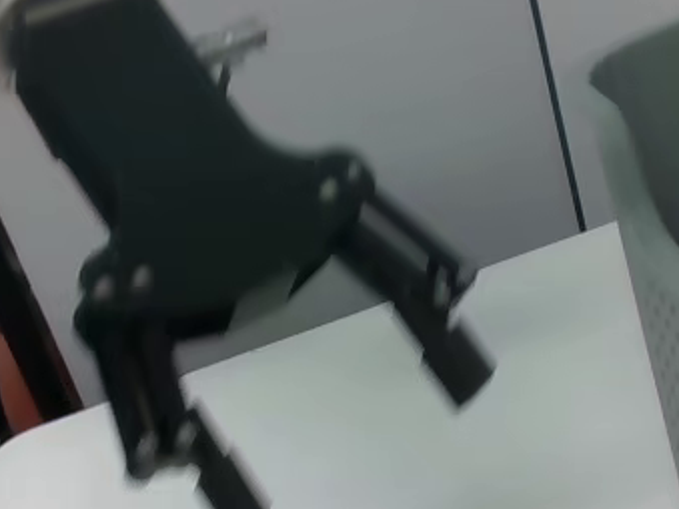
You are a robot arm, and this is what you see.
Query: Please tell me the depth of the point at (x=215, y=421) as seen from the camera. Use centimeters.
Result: About 68.4 cm
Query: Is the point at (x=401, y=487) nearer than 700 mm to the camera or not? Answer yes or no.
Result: Yes
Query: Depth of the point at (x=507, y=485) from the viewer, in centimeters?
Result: About 54.3 cm
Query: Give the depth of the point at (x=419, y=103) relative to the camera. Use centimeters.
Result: About 81.8 cm
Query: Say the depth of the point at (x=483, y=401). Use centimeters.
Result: About 61.6 cm
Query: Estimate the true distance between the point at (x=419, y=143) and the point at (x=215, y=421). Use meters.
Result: About 0.255 m
